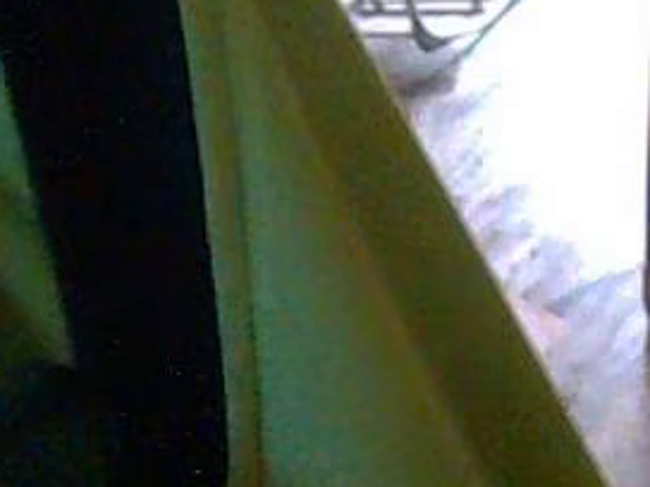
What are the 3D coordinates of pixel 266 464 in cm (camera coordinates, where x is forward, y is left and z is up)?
(10.5, 0.6, -2.4)

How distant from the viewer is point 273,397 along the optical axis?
4.05 inches

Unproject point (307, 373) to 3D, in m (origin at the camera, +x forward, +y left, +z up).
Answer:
(0.101, 0.002, -0.014)

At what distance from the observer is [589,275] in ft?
3.724

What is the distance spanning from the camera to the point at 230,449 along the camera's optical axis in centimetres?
10.4

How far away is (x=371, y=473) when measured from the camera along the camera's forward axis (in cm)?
10.2

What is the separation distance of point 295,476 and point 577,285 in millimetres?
1068

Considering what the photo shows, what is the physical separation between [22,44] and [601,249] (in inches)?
44.56

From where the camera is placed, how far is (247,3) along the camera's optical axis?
92mm

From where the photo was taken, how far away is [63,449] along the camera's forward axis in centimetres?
8.6

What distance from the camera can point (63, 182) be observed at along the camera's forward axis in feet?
0.324

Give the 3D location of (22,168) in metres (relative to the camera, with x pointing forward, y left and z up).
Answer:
(0.099, 0.030, 0.007)

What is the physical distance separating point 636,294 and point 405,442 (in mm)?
1046

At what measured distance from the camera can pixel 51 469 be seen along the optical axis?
0.083m

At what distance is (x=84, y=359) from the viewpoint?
0.329ft
